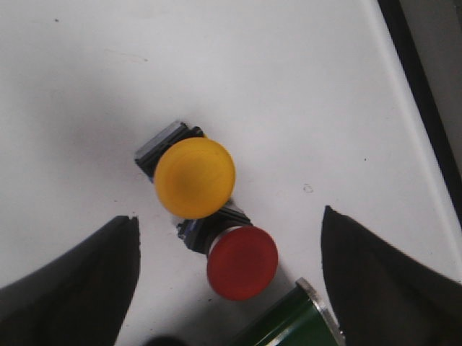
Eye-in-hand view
Can I get the width of the red button, in millimeters? Leave out the unit.
Answer:
38
Compute the depth of the red button in camera coordinates. In millimeters, please. Leave out the unit.
Answer:
178
